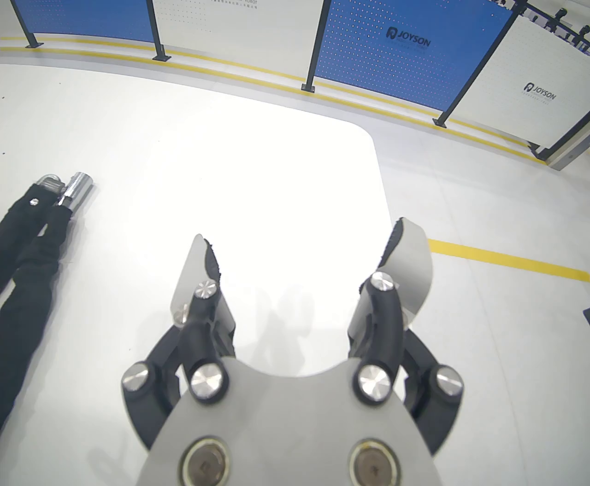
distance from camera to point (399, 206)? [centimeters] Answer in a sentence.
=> Point (399, 206) has a depth from the camera of 143.5 cm.
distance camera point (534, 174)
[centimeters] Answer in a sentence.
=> The camera sees point (534, 174) at a depth of 201.0 cm.
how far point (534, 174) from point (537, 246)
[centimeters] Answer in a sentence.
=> The distance from point (534, 174) to point (537, 246) is 110.0 cm.
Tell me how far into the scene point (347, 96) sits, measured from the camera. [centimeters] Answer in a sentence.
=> Point (347, 96) is at a depth of 217.1 cm.
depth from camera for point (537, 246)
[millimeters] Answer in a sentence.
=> The camera sees point (537, 246) at a depth of 1444 mm.
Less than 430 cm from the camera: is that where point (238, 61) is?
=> Yes.
